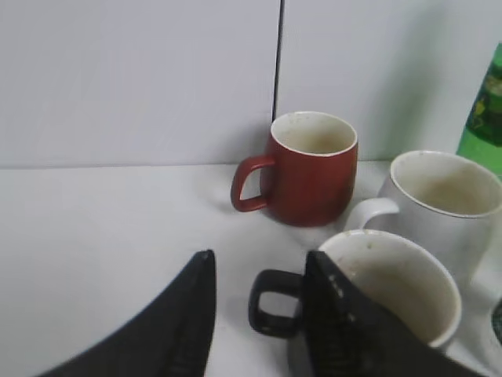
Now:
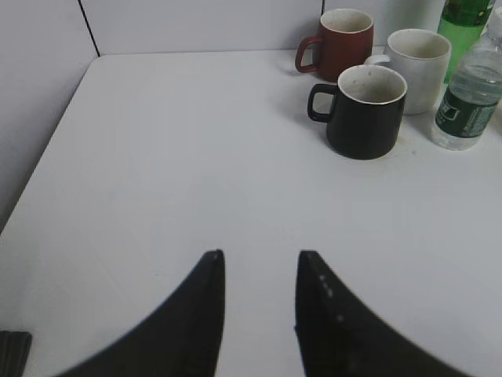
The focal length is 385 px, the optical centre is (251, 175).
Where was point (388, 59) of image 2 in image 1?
[396, 208]
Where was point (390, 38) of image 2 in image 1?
[392, 167]
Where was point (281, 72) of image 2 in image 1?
[210, 207]
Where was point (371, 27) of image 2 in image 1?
[355, 146]
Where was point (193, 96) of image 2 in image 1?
[41, 258]
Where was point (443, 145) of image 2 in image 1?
out of view
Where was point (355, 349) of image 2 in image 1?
on the gripper
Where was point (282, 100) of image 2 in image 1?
hidden
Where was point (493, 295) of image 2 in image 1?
out of view
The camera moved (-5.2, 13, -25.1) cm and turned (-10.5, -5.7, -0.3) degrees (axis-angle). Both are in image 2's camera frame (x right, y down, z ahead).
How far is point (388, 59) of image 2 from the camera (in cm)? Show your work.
Match in image 1: (396, 208)
Lens distortion: small
Corrected for the turn = (396, 208) rotated by (10.5, 5.7, 0.3) degrees = (442, 138)
Parallax in y = 138 − 59 = 79 px
Pixels from centre = 138 − 175 = -37 px
Depth = (focal length × move down − pixels from centre × move ahead) / parallax = (385 × 13 − (-37) × (-25.1)) / 79 = (5005 − 928.7) / 79 = 4076.3 / 79 = 51.6 cm
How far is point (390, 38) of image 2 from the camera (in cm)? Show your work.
Match in image 1: (392, 167)
Lens distortion: small
Corrected for the turn = (392, 167) rotated by (10.5, 5.7, 0.3) degrees = (441, 94)
Parallax in y = 94 − 38 = 56 px
Pixels from centre = 94 − 175 = -81 px
Depth = (focal length × move down − pixels from centre × move ahead) / parallax = (385 × 13 − (-81) × (-25.1)) / 56 = (5005 − 2033.1) / 56 = 2971.9 / 56 = 53.1 cm
